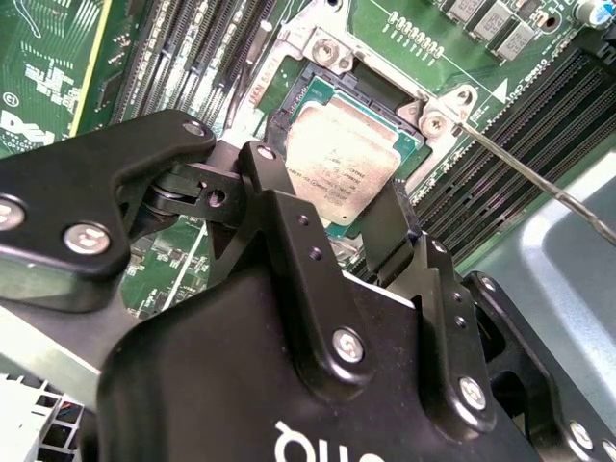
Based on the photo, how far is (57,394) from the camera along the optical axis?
0.226 m

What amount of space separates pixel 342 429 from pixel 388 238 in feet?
0.301

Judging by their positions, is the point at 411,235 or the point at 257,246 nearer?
the point at 257,246

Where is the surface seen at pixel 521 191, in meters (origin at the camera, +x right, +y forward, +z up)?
(0.091, 0.160, 0.016)

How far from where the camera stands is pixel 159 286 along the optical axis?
0.198m

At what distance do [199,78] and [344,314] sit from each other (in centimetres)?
10.1

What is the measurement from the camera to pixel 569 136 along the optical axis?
0.143 m

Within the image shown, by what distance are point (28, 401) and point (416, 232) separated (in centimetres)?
23.6

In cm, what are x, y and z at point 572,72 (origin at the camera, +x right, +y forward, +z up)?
(9.2, 13.0, 5.4)

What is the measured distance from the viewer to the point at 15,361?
0.061 metres

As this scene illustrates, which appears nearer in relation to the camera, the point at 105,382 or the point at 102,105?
the point at 105,382

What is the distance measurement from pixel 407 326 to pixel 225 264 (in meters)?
0.049

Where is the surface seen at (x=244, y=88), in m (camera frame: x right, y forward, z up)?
(-0.022, 0.135, 0.050)

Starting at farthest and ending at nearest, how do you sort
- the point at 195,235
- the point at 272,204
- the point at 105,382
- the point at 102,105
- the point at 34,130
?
1. the point at 195,235
2. the point at 34,130
3. the point at 102,105
4. the point at 272,204
5. the point at 105,382

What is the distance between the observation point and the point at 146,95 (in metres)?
0.134

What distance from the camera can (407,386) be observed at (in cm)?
7.5

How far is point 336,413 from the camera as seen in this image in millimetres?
62

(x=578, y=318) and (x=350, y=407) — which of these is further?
(x=578, y=318)

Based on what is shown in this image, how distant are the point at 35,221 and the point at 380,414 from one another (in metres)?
0.065

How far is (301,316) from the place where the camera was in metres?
0.068

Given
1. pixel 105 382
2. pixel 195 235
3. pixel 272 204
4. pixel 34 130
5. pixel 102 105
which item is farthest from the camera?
pixel 195 235

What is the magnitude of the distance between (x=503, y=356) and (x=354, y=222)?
0.083 m

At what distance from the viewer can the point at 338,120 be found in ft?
0.444
